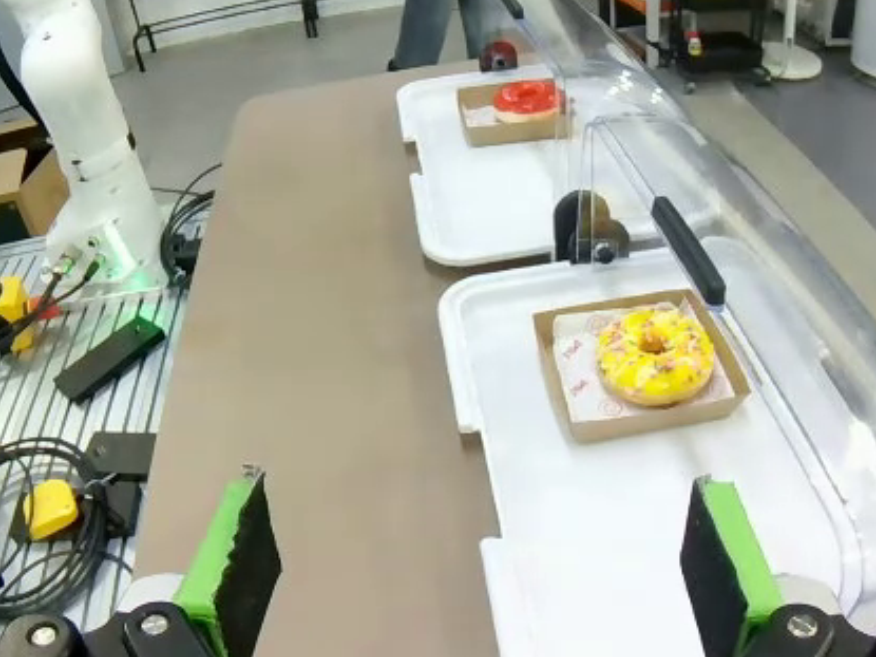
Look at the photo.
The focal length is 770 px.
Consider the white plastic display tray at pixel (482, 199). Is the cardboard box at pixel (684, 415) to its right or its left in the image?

right

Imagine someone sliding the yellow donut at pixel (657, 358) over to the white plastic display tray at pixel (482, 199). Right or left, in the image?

left

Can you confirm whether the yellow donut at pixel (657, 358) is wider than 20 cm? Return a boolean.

false

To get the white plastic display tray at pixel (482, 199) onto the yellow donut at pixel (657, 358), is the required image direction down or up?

down

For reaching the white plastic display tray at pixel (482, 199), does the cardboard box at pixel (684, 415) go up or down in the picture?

up

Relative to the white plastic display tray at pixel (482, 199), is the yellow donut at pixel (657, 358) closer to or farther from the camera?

closer

